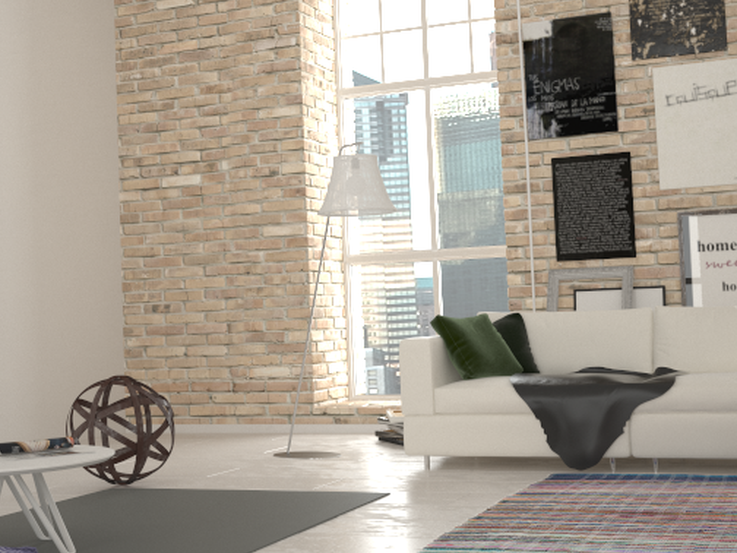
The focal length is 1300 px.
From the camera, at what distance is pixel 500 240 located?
9.47m

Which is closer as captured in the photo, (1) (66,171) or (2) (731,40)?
(2) (731,40)

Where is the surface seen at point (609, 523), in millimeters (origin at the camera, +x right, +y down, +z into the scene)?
(874, 898, 4872)

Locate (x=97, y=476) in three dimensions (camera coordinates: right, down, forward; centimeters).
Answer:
(-133, 98, 637)

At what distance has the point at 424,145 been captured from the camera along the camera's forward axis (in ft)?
31.8

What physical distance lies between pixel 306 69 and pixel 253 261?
144cm

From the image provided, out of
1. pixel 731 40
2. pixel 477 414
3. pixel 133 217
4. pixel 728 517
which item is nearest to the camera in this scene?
pixel 728 517

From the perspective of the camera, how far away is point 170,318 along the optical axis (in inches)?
380

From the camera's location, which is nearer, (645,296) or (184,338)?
(645,296)

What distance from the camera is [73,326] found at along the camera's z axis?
919 cm

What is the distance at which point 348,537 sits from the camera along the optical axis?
473 cm

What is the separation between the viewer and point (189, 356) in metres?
9.60

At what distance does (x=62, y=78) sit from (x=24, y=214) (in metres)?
1.12

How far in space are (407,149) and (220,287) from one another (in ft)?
5.68

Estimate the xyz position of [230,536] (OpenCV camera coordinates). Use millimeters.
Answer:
(-507, 945, 4776)

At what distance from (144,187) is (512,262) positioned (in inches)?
114

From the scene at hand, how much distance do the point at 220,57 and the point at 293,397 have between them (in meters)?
2.55

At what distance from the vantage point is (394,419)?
8.03 meters

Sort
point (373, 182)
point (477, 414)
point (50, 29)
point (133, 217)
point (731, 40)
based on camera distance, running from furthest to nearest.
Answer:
point (133, 217), point (50, 29), point (731, 40), point (373, 182), point (477, 414)

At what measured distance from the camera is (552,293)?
8543 mm

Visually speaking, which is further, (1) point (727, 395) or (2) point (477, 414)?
(2) point (477, 414)

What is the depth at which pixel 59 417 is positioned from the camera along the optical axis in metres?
8.98

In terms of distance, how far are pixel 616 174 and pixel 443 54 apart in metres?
1.85
